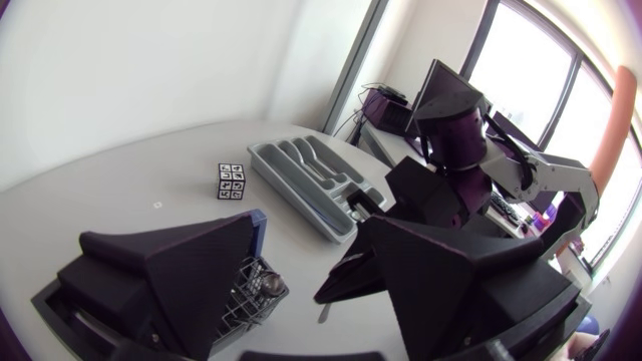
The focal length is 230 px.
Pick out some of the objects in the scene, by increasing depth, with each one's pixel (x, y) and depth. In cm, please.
dish rack: [247, 308]; 21.8 cm
metal spoon: [273, 285]; 23.9 cm
black and white cube: [232, 177]; 48.3 cm
gray cutlery tray: [315, 179]; 66.6 cm
black computer monitor: [440, 79]; 101.4 cm

